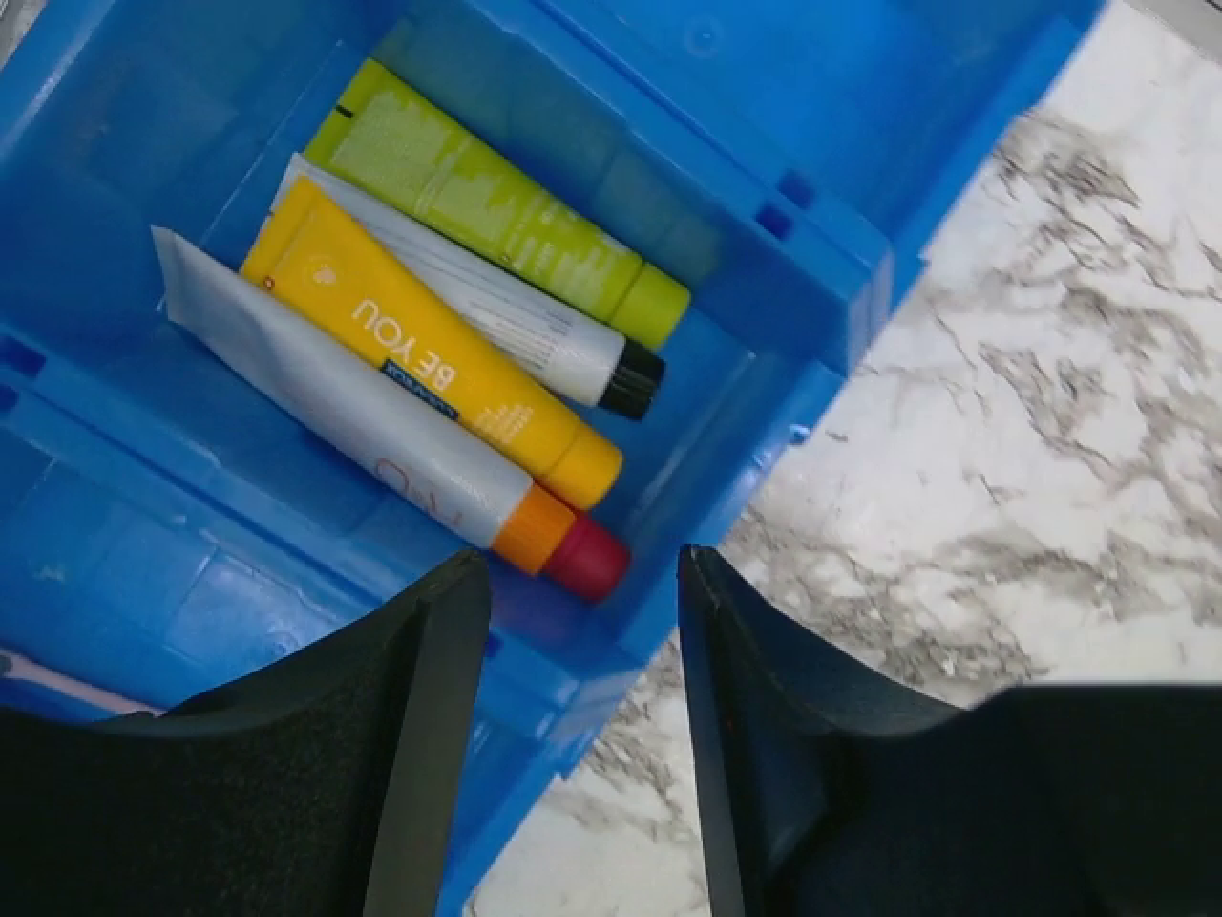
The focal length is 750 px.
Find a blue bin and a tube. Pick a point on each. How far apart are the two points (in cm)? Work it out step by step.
Blue bin: at (249, 514), depth ≈ 19.1 cm
Tube: at (392, 144), depth ≈ 27.6 cm
Difference across the image ≈ 13.2 cm
Depth difference = 27.6 − 19.1 = 8.5 cm
Straight-line distance = √(difference across the image² + depth difference²) = √(13.2² + 8.5²) = 15.7 cm
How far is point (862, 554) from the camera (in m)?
0.34
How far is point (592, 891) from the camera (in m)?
0.34
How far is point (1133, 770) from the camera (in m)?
0.03
